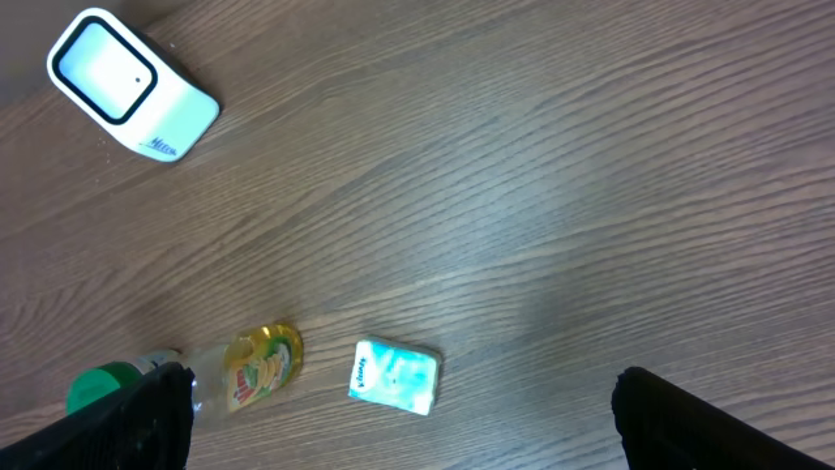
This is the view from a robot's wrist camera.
Question: For a person standing opposite the camera and facing it, which side of the ribbed green lid seen at column 99, row 380 is the bottle seen at column 244, row 367 on from their point of view, left or right?
Answer: left

Question: If a robot asked for the item further left, in the camera's view, chose wrongly, which did it take, the bottle seen at column 244, row 367 or the ribbed green lid seen at column 99, row 380?
Answer: the bottle

